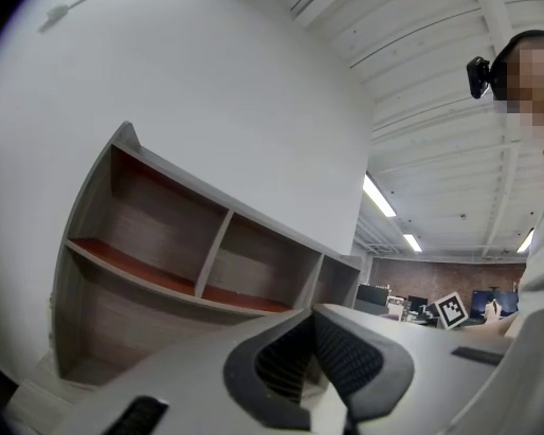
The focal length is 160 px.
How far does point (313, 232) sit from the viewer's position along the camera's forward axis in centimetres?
66.3

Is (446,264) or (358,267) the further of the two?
(446,264)

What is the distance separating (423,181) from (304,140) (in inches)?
93.16

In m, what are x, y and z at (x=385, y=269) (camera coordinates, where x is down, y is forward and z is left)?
(2.024, 5.082, -4.433)

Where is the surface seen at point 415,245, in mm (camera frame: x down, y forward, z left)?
(656, 3043, -3625)

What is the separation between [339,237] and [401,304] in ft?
8.08

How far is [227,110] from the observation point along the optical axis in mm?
515

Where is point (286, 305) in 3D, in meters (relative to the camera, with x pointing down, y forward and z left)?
(0.303, 0.502, -0.042)

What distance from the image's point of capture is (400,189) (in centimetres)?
216.2

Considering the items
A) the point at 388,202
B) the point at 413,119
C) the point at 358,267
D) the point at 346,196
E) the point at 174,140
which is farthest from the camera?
the point at 388,202

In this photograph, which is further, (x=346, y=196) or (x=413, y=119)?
(x=413, y=119)

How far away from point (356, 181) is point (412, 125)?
1286 mm

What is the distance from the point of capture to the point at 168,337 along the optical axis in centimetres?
36.0

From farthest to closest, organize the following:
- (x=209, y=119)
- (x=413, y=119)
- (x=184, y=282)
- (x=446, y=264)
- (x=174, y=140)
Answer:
1. (x=446, y=264)
2. (x=413, y=119)
3. (x=209, y=119)
4. (x=174, y=140)
5. (x=184, y=282)

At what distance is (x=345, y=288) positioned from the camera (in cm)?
59.9

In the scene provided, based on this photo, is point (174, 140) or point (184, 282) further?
point (174, 140)

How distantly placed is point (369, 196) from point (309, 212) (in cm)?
181.1

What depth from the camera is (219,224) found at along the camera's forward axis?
0.41 metres

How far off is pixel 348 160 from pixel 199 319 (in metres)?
1.01

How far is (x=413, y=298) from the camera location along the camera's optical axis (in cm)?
352.2

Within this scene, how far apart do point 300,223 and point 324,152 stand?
0.39 meters

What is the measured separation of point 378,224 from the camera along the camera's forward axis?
11.807 feet

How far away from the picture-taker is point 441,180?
151.3cm
